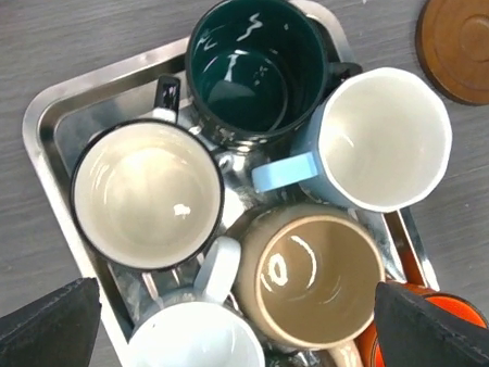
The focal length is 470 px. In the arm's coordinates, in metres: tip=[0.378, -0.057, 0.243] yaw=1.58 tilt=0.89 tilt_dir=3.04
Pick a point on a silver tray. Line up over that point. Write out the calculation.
Silver tray: pixel (78, 108)
Where the gripper would land: (202, 259)
Offset right in the image ≈ -0.091 m
Offset up in the image ≈ 0.113 m
Image right, in the arm's axes = (cos(yaw), sin(yaw)) = (cos(1.58), sin(1.58)) = (-0.009, 1.000)
Image up, in the arm's axes = (-sin(yaw), cos(yaw)) = (-1.000, -0.009)
Move = offset right * image right + offset up * image up = -0.091 * (-0.009, 1.000) + 0.113 * (-1.000, -0.009) = (-0.112, -0.092) m
Goal = tip + move = (0.378, -0.057) + (-0.112, -0.092) = (0.266, -0.149) m
Length of the move = sqrt((-0.112)^2 + (-0.092)^2) = 0.145 m
Already lined up (within 0.02 m)? 0.145 >= 0.02, so no
